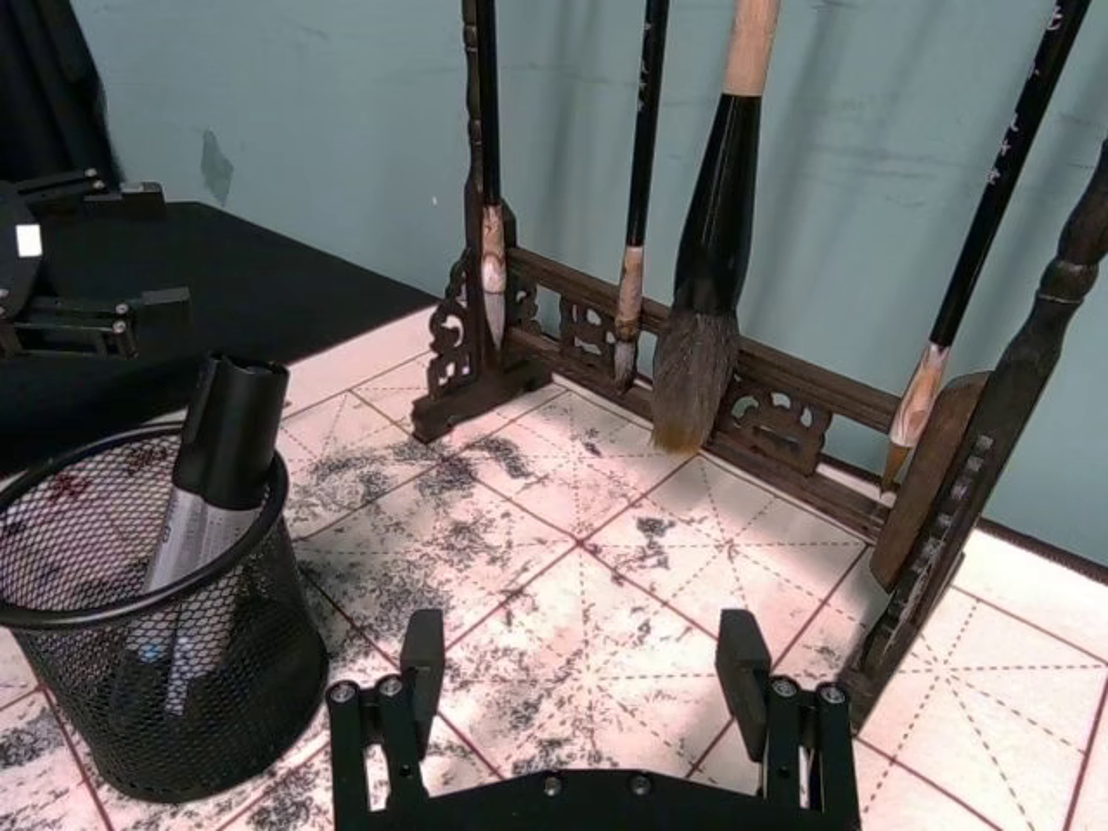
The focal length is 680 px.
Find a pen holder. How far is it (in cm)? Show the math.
Position in the image: (82, 518)
Opposite edges: (119, 437), (198, 797)
Span in the image = √((198 − 119)² + (797 − 437)²) = 369 px
Real span ≈ 12.6 cm
Depth = focal length × real span / span in the image = 680 × 12.6 / 369 = 23.2 cm
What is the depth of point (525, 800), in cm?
10.1
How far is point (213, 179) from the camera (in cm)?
73.4
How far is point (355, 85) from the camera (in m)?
0.53
